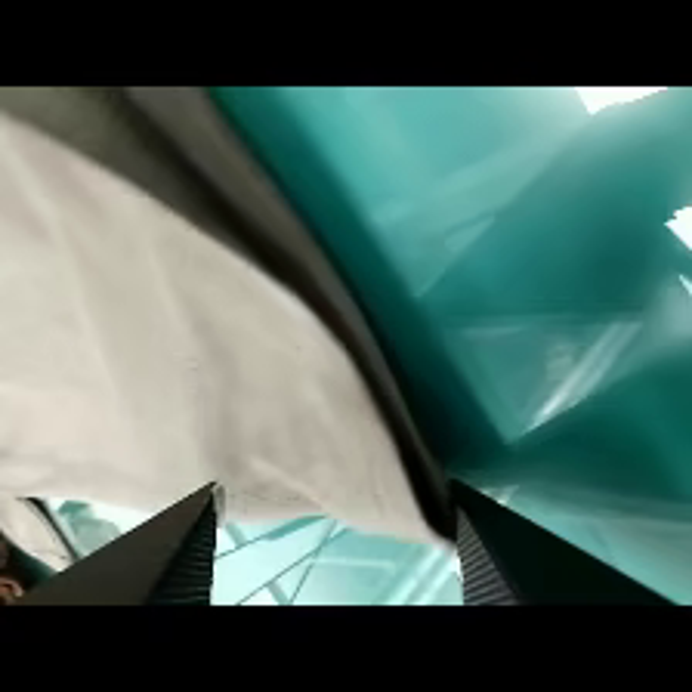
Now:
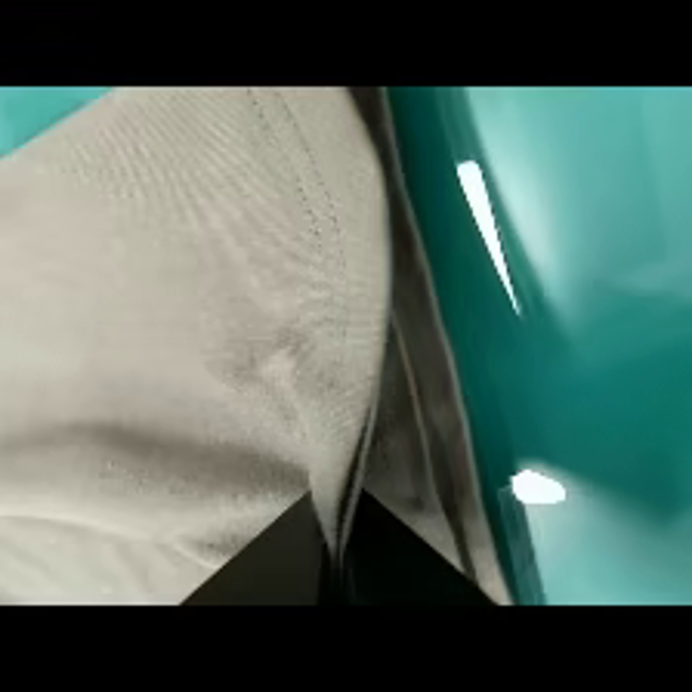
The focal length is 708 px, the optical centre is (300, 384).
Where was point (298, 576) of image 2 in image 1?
on the gripper
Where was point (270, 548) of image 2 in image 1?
on the gripper
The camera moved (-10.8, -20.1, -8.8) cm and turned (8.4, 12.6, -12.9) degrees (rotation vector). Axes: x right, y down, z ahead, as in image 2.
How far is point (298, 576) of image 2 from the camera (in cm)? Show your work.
Same point in image 1: it moves with the camera, so can't triangulate
Estimated depth ≈ 13.7 cm
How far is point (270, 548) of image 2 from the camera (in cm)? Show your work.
Same point in image 1: it moves with the camera, so can't triangulate
Estimated depth ≈ 14.9 cm
